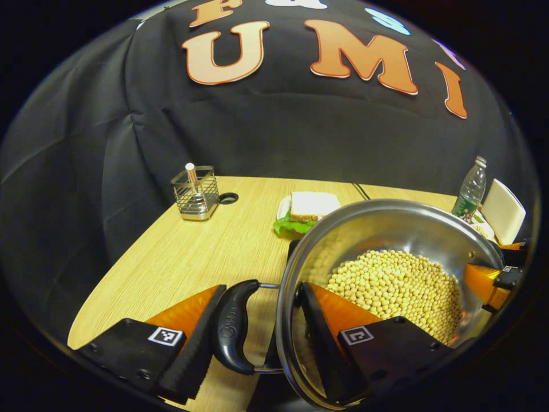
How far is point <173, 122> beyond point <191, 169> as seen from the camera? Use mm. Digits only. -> 213
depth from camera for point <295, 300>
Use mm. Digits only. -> 114
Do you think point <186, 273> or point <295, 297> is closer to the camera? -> point <295, 297>
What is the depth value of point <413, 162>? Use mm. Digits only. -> 503
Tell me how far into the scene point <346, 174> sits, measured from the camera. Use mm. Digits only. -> 589
